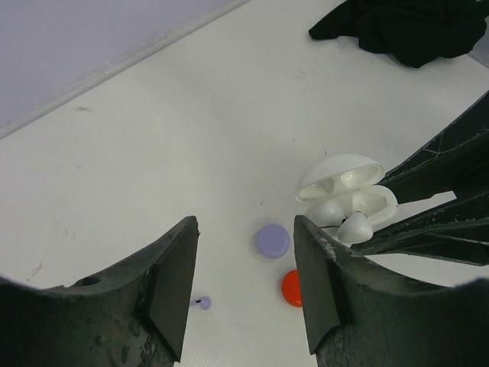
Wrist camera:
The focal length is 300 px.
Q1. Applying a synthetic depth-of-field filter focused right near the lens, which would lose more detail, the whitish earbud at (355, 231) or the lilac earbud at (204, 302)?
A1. the lilac earbud

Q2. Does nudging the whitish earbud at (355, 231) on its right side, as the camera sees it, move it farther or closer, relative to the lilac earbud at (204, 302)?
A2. closer

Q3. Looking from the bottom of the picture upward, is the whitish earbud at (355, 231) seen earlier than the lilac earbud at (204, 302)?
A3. no

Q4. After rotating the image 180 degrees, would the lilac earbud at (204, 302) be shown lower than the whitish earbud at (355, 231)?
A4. no

